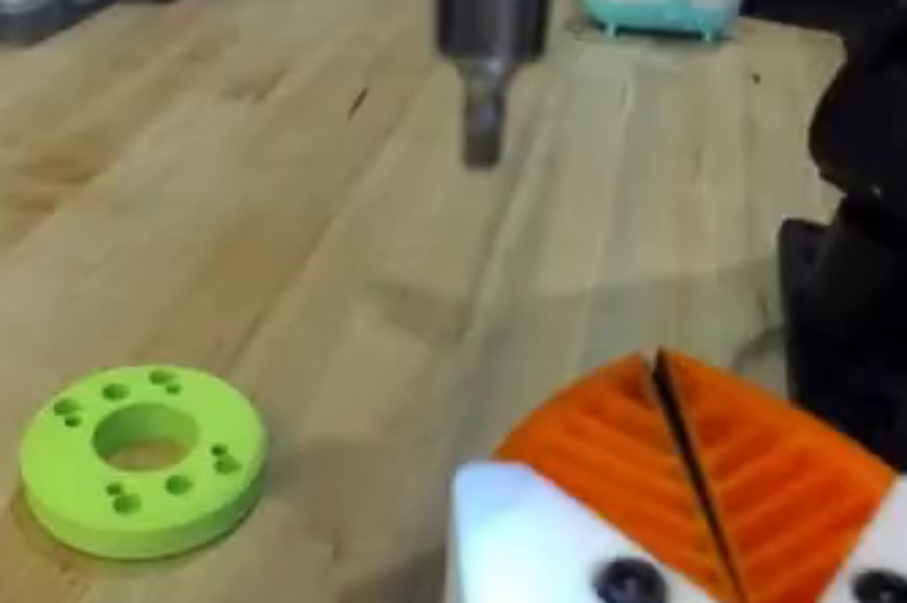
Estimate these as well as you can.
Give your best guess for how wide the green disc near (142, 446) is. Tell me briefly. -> Close to 0.085 meters.
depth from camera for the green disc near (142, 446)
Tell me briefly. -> The camera is 0.384 meters from the green disc near (142, 446).
